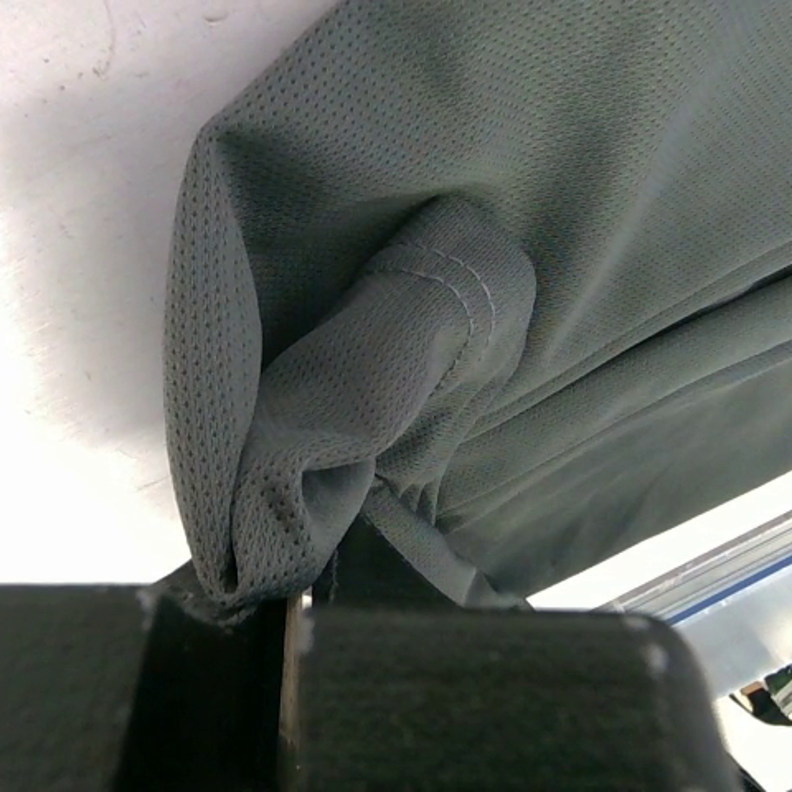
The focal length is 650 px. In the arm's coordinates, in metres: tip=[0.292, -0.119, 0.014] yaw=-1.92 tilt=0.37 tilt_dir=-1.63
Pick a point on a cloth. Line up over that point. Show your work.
Cloth: at (522, 273)
Spot straight below the gripper: (311, 456)
Offset right in the picture ≈ 0.037 m
Offset up in the picture ≈ 0.052 m
Picture right, in the arm's axes = (cos(yaw), sin(yaw)) = (cos(-1.92), sin(-1.92)) = (-0.342, -0.940)
Picture up, in the arm's axes = (-sin(yaw), cos(yaw)) = (0.940, -0.342)
Move = offset right × picture right + offset up × picture up = 0.037 × (-0.342, -0.940) + 0.052 × (0.940, -0.342) = (0.036, -0.053) m
New position = tip + move = (0.292, -0.119) + (0.036, -0.053) = (0.328, -0.172) m
Length of the move = √(0.036² + (-0.053)²) = 0.064 m
Lined up before moving (within 0.02 m)? 0.064 ≥ 0.02, so no
